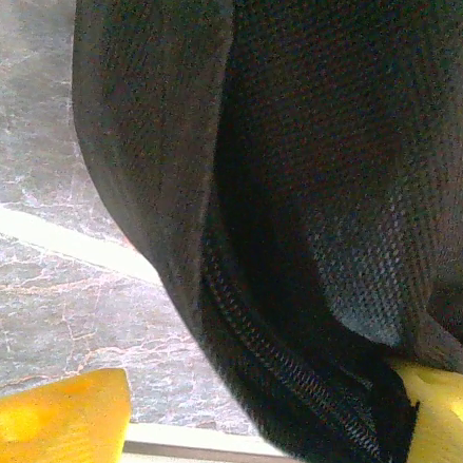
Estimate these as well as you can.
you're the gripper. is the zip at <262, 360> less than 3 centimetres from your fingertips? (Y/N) Y
